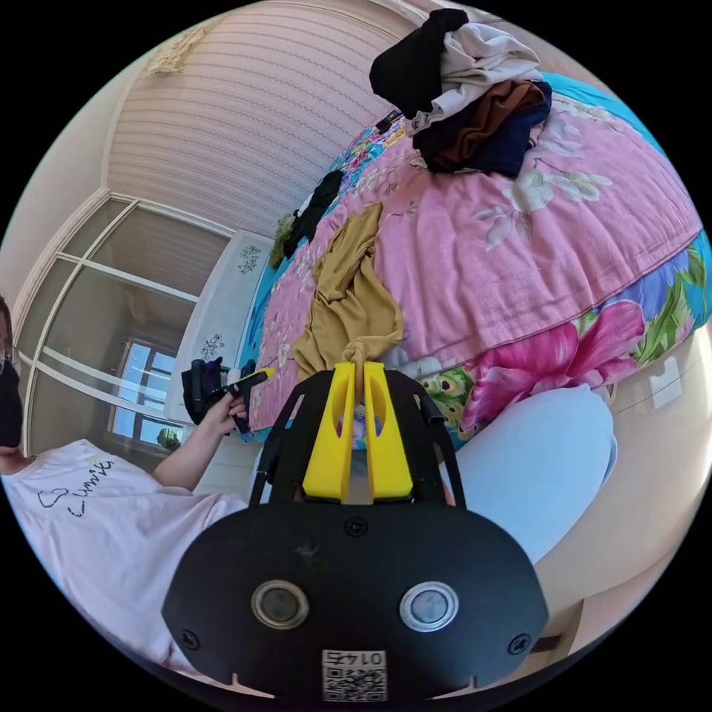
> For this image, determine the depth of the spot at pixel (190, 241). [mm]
1405
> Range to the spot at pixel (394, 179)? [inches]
15.0
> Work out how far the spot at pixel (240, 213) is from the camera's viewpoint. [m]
1.504
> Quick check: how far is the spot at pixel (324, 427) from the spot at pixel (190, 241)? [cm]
238.6
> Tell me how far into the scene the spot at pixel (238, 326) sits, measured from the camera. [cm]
140.0
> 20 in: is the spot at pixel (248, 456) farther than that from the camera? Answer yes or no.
Yes.
